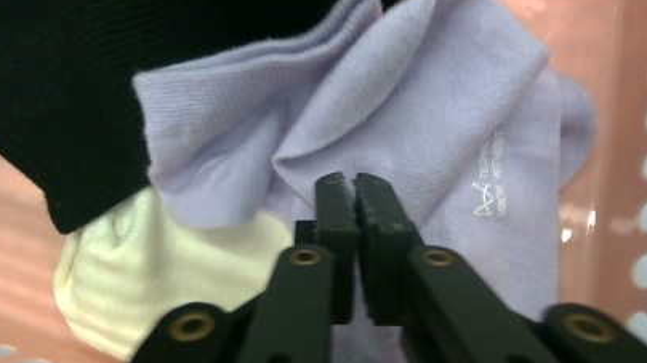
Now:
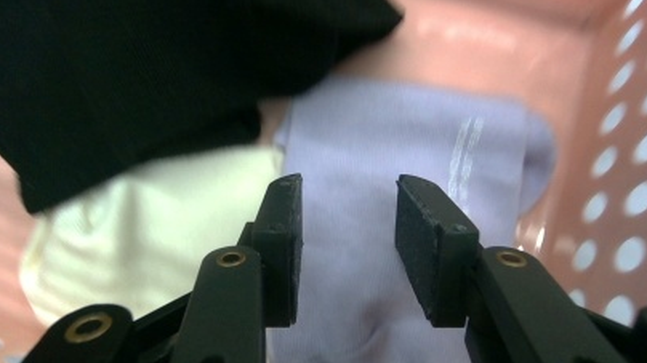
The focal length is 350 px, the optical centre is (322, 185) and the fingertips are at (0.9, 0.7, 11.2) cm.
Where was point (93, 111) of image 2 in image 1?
[114, 125]
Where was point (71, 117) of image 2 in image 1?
[93, 133]
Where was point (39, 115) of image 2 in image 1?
[62, 134]
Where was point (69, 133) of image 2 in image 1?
[92, 149]
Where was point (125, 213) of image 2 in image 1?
[152, 224]
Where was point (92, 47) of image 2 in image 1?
[109, 62]
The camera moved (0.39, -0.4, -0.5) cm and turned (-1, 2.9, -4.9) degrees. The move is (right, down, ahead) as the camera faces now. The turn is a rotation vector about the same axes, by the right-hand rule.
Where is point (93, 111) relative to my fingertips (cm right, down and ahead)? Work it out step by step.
Same point in image 1: (114, 125)
Lens distortion: small
With the camera's turn undone = (114, 125) rotated by (1, -2.9, 4.9) degrees = (95, 98)
Shift in y = 98 − 111 = -13 px
Pixels from centre = 98 − 185 = -87 px
Depth = (focal length × move down − pixels from centre × move ahead) ÷ shift = (350 × (-0.4) − (-87) × (-0.5)) ÷ (-13) = (-140 − 43.5) ÷ (-13) = -183.5 ÷ (-13) = 14.1 cm
Right of the camera = (x − centre x) × depth ÷ focal length = (93 − 322) × 14.1 ÷ 350 = -9.2 cm
Down from the camera = (y − centre y) × depth ÷ focal length = (111 − 185) × 14.1 ÷ 350 = -3.0 cm
Offset = (right, down, depth) − fingertips = (-9.2, -3.0, 14.1) − (0.9, 0.7, 11.2) = (-10.1, -3.7, 2.9) cm
Between the fingers? no
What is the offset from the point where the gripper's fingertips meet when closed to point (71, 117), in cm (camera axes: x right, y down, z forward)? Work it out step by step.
Same point in image 1: (93, 133)
Lens distortion: small
With the camera's turn undone = (93, 133) rotated by (1, -2.9, 4.9) degrees = (72, 104)
Shift in y = 104 − 117 = -13 px
Pixels from centre = 104 − 185 = -81 px
Depth = (focal length × move down − pixels from centre × move ahead) ÷ shift = (350 × (-0.4) − (-81) × (-0.5)) ÷ (-13) = (-140 − 40.5) ÷ (-13) = -180.5 ÷ (-13) = 13.9 cm
Right of the camera ≈ -10.2 cm
Down from the camera ≈ -2.7 cm
Offset = (right, down, depth) − fingertips = (-10.2, -2.7, 13.9) − (0.9, 0.7, 11.2) = (-11.1, -3.4, 2.7) cm
Between the fingers? no
